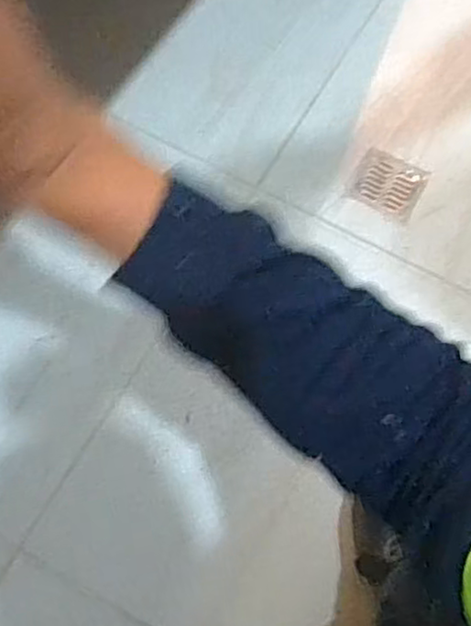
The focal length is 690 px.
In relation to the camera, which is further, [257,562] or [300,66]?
[300,66]

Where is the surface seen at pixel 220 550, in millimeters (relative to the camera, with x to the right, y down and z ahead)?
(-19, 299, 883)

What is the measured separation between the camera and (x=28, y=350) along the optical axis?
0.98 m

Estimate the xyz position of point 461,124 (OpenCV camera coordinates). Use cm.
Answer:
(38.9, -32.4, 117.4)

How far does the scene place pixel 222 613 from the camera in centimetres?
85.2

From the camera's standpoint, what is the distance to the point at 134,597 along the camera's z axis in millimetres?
856

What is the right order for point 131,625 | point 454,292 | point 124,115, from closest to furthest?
point 131,625
point 454,292
point 124,115

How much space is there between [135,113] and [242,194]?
24.0 cm

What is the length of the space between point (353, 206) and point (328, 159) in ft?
0.31

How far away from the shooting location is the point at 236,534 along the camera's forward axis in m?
0.89

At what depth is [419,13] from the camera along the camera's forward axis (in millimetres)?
1245

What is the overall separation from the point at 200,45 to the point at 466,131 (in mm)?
487

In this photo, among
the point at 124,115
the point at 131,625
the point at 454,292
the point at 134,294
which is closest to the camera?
the point at 134,294

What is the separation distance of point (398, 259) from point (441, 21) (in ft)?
1.61

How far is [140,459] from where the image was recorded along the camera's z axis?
92.4 cm

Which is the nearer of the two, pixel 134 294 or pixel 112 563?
pixel 134 294

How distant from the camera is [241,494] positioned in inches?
35.71

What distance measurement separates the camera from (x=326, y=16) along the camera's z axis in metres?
1.26

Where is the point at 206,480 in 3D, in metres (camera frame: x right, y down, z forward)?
(-0.037, 0.218, 0.914)

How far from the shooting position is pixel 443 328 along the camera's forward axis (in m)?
1.02

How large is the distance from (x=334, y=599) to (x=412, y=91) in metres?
0.82

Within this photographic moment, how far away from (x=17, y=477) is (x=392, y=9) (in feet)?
3.33

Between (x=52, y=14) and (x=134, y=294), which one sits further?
(x=52, y=14)
